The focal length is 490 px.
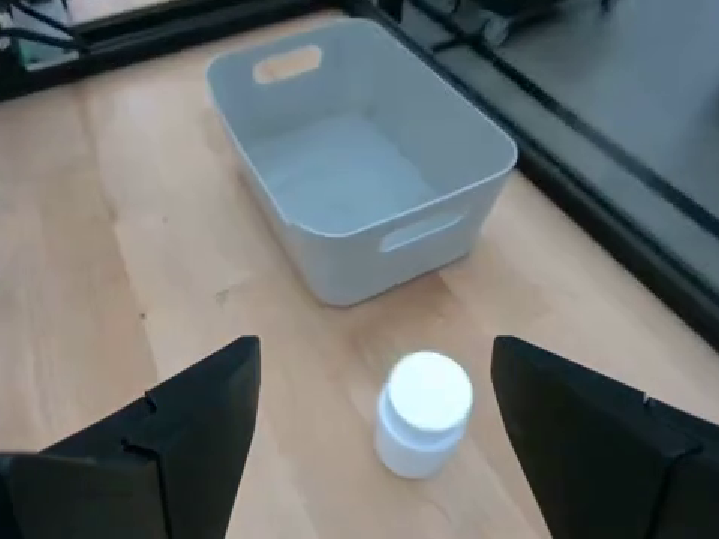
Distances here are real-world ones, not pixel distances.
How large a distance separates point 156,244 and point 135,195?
6.4 cm

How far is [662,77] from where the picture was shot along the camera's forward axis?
2102mm

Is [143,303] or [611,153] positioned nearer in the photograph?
[143,303]

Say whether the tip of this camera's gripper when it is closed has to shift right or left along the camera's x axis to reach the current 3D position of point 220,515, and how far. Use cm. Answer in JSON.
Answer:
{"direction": "left", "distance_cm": 2.5}

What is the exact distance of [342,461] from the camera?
0.874 feet

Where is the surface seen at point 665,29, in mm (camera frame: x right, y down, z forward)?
(1421, -1120, 2330)

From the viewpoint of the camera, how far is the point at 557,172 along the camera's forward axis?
1.271ft

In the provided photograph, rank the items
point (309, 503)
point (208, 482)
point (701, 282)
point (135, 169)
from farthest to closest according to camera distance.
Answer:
point (135, 169) → point (701, 282) → point (309, 503) → point (208, 482)

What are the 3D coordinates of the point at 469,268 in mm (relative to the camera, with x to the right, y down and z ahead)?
(78, 0, 348)

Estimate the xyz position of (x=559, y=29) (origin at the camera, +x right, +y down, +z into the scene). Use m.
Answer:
(0.945, -1.143, 2.342)

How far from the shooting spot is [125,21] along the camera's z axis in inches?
20.79

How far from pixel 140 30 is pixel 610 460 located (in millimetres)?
633

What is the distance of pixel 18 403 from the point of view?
278mm

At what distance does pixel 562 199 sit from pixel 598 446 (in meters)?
0.34

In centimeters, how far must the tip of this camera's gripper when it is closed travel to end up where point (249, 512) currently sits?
18.8

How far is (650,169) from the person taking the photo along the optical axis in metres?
1.74

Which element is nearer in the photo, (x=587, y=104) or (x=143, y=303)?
(x=143, y=303)

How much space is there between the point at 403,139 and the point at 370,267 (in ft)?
0.50

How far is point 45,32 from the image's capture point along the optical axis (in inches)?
19.10

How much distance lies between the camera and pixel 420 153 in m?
0.38

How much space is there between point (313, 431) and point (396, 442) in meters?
0.07

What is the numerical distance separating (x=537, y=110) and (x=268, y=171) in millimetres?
1837

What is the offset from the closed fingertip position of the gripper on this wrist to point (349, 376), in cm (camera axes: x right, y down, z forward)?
(-0.9, 4.7, 18.8)

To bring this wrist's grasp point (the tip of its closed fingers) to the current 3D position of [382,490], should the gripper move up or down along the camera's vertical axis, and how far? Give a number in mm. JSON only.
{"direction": "down", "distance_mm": 101}

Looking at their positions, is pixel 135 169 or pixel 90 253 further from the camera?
pixel 135 169

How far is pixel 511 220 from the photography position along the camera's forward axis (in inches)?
14.83

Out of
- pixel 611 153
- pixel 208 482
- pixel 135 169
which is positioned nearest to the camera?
pixel 208 482
